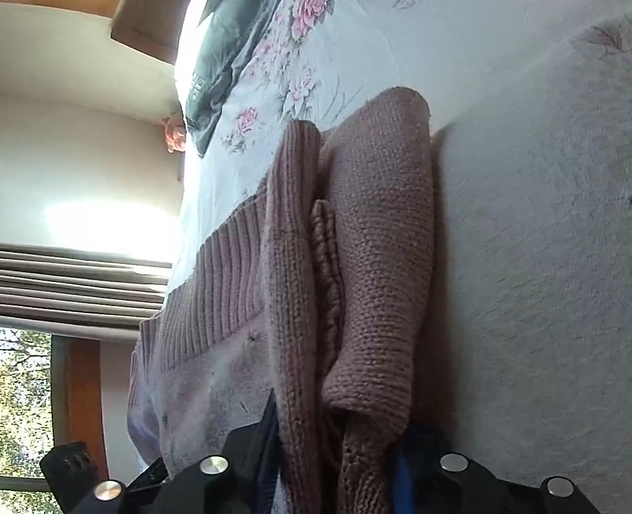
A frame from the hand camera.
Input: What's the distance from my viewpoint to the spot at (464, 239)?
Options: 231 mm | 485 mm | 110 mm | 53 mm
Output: 110 mm
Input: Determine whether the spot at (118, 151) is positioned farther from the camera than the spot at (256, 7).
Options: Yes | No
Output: Yes
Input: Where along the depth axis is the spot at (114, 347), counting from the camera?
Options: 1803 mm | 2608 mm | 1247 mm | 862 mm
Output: 1247 mm
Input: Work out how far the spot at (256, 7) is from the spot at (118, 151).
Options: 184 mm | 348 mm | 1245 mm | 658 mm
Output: 1245 mm
